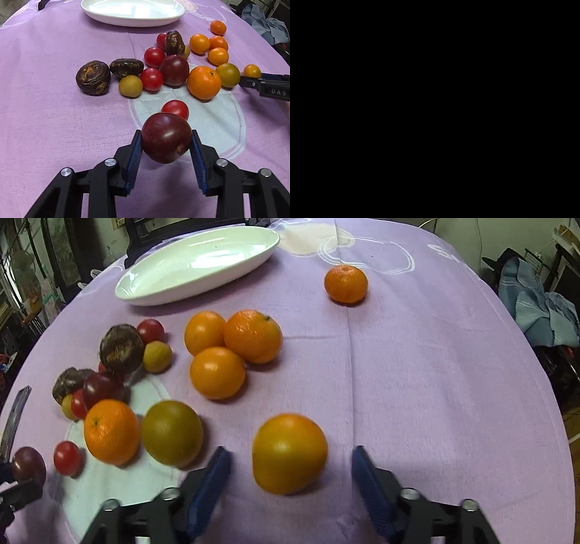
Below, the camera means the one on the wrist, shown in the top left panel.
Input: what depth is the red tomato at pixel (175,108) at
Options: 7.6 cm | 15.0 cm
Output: 15.0 cm
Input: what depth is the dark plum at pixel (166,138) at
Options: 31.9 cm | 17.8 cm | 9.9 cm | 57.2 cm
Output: 9.9 cm
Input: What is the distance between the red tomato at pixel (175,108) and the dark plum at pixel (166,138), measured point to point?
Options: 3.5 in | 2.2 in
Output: 2.2 in
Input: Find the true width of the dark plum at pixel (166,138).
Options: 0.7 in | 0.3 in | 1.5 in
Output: 1.5 in
